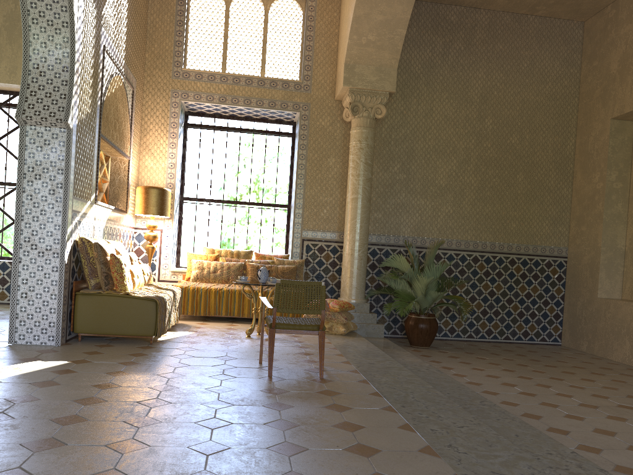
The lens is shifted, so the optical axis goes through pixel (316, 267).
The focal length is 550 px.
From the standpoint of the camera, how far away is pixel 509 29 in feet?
45.3

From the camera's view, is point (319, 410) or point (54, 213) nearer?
point (319, 410)

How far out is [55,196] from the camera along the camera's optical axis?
777cm

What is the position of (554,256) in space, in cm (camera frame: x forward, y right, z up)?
(1411, 614, 30)

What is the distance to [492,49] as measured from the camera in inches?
541

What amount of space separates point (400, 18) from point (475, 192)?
4.62 meters

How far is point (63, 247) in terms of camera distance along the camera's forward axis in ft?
25.5

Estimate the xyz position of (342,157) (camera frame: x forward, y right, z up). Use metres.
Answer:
(13.34, 0.63, 2.70)

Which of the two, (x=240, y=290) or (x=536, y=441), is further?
(x=240, y=290)

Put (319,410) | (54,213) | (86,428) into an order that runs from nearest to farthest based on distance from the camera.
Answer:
(86,428)
(319,410)
(54,213)

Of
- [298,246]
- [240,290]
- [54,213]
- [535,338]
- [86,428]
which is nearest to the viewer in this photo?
[86,428]

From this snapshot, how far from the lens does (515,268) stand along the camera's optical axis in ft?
45.9

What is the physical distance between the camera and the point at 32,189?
7.73 metres

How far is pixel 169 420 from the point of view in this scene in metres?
4.77

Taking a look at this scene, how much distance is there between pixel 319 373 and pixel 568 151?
34.8 ft

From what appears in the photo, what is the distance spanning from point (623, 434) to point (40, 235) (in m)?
8.04

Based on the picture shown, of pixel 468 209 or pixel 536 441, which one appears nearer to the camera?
pixel 536 441

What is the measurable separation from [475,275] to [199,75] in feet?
27.2

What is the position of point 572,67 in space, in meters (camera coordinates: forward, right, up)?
(14.04, 6.56, 5.15)

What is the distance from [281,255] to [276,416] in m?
8.19

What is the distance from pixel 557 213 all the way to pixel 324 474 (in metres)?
12.3

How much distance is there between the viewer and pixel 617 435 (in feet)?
21.2

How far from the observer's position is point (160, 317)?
841cm
